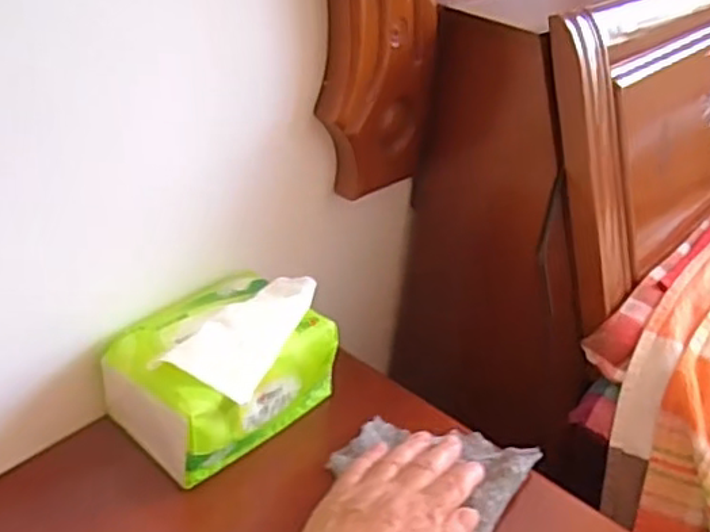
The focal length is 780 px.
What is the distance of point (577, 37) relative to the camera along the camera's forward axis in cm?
58.9

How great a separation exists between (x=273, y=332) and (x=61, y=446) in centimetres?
15.8

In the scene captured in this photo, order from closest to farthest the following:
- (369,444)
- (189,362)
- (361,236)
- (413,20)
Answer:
(189,362), (369,444), (413,20), (361,236)

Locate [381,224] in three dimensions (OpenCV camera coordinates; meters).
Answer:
(0.030, -0.047, 0.869)

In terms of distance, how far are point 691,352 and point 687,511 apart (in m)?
0.12

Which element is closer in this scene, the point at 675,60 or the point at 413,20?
the point at 413,20

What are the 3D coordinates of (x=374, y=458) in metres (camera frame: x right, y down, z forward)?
(0.013, 0.129, 0.523)

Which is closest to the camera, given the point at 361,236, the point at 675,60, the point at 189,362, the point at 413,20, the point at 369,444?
the point at 189,362

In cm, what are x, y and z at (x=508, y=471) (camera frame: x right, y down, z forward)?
(10.3, 13.8, 51.6)

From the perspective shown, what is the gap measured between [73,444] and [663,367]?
17.38 inches

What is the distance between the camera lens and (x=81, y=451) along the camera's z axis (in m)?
0.52

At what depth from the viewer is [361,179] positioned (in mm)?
635

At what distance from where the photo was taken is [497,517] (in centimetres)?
49.3

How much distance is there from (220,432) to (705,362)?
0.38 meters

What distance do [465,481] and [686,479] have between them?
0.21m

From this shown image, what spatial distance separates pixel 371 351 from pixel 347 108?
1.301 feet

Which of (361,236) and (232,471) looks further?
(361,236)

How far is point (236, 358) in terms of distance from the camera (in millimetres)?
500

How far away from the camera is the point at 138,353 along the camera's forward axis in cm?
50.1

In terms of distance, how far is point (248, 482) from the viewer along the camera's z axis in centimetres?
54.8

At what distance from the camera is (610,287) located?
2.113 ft

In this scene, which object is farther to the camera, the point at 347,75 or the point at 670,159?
the point at 670,159

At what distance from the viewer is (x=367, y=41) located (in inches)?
22.26
